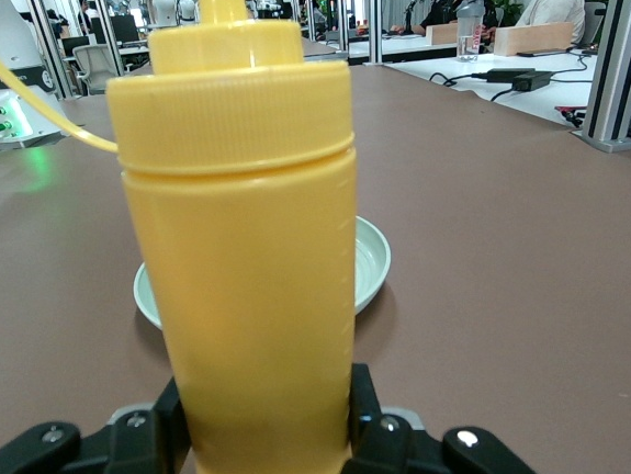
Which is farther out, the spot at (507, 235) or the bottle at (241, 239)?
spot at (507, 235)
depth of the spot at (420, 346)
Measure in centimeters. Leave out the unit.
27.3
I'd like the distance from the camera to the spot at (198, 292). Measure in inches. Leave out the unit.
3.4
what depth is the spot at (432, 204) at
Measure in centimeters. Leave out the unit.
45.9
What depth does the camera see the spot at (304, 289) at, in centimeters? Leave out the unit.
8.8
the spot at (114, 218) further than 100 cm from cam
no
